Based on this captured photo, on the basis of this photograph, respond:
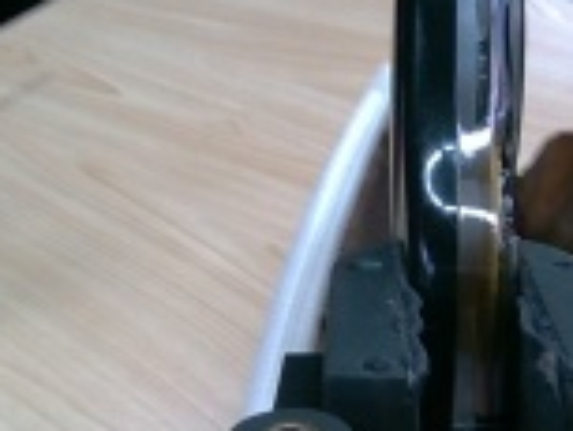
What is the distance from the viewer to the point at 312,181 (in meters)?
0.368

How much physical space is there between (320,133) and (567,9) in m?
0.169

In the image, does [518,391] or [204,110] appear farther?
[204,110]

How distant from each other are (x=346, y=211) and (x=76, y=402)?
0.523 feet

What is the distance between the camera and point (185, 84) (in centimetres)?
44.9

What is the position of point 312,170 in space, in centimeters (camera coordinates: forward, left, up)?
(37.4, -1.3, 2.0)

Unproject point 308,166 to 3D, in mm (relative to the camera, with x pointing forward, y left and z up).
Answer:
(378, -11, 22)

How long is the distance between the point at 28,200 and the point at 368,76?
0.177m

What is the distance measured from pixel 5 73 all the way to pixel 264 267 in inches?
9.38

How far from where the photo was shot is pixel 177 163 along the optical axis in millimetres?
395

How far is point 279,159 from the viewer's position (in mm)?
384

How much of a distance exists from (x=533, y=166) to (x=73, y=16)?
0.354 m

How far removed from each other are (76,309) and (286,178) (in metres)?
0.107

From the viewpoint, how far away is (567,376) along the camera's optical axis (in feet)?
0.231

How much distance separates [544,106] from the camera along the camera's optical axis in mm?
383

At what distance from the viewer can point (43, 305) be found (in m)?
0.337

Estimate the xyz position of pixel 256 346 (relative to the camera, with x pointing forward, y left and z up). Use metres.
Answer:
(0.301, 0.010, -0.048)

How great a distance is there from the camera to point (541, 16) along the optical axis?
0.445 metres

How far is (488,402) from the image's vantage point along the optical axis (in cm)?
8.6
